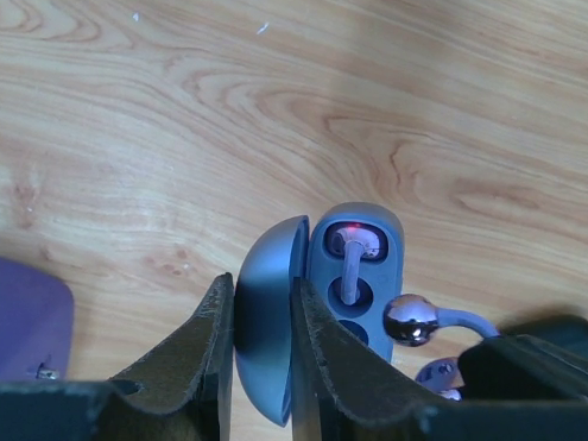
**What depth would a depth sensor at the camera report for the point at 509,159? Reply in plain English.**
About 28.7cm from the camera.

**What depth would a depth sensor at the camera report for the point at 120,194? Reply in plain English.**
About 28.0cm from the camera.

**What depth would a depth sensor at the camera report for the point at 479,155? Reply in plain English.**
About 28.5cm from the camera.

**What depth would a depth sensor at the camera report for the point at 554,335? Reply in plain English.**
About 29.5cm from the camera.

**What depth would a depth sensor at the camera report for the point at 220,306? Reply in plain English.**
About 11.4cm from the camera.

